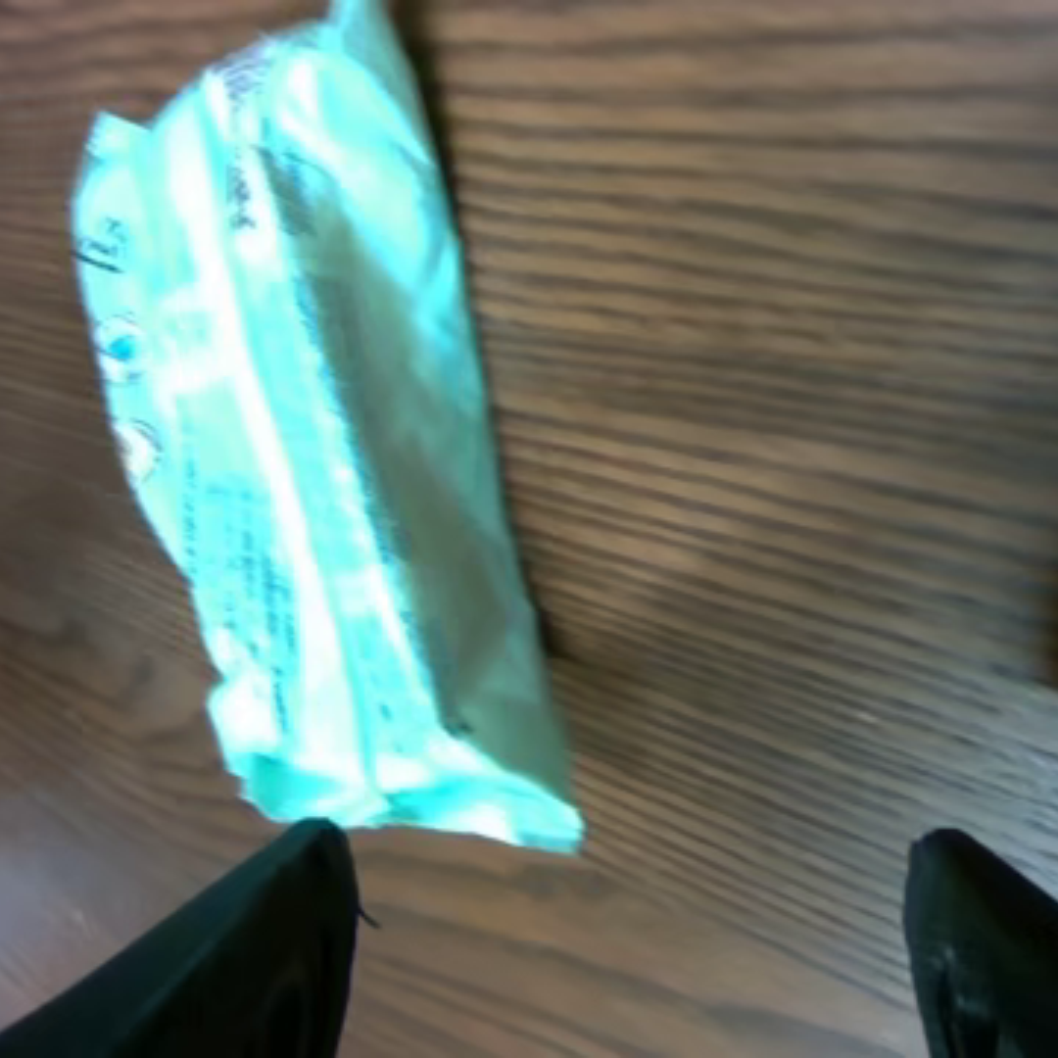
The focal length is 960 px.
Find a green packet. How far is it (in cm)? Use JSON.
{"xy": [265, 233], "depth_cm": 12.9}
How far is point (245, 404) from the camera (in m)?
0.145
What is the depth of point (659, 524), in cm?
13.8
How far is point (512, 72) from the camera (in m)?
0.131
